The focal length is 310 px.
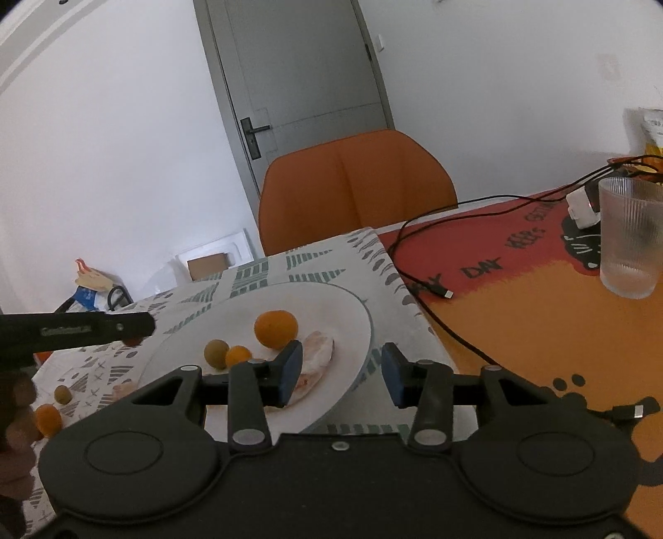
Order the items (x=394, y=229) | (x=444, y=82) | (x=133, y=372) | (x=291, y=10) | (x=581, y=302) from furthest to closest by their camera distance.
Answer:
(x=291, y=10)
(x=444, y=82)
(x=394, y=229)
(x=133, y=372)
(x=581, y=302)

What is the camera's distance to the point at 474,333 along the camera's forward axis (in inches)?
9.46

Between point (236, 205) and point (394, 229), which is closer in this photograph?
point (394, 229)

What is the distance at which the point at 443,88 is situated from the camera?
96.7cm

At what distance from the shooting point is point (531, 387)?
71 millimetres

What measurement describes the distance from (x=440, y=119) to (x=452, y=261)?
990mm

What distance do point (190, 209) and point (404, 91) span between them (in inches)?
51.56

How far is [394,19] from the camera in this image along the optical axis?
102.3cm

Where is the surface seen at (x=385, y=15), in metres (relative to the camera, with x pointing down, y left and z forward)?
(-1.230, -0.213, 1.075)

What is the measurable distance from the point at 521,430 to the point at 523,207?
508 mm

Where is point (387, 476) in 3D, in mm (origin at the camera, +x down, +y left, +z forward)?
(36, -8, 46)

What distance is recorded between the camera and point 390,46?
119.9 centimetres

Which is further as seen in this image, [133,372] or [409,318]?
[133,372]

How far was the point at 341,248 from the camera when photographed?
0.468 metres

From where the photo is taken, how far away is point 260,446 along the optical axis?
5.4 cm

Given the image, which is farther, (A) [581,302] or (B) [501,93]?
(B) [501,93]

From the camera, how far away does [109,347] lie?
0.371 m

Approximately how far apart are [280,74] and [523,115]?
1282mm

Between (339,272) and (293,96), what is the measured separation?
1444 mm

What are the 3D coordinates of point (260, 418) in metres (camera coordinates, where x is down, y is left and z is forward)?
(0.033, 0.018, 0.063)

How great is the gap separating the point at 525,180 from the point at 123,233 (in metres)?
2.043

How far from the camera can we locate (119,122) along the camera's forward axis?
1.304m

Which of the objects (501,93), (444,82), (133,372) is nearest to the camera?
(133,372)
